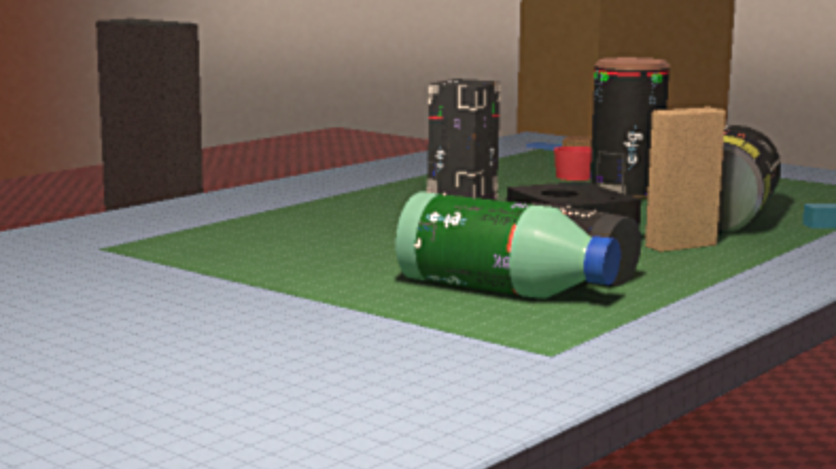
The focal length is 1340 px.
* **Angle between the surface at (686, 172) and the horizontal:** 90°
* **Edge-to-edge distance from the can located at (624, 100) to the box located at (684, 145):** 0.15 metres
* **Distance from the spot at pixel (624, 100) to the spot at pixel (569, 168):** 0.13 metres
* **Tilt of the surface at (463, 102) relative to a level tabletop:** 90°
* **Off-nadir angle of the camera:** 77°
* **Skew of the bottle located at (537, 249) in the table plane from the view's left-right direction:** 29°
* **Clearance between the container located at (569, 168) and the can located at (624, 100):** 0.04 metres
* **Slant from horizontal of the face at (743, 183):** 89°
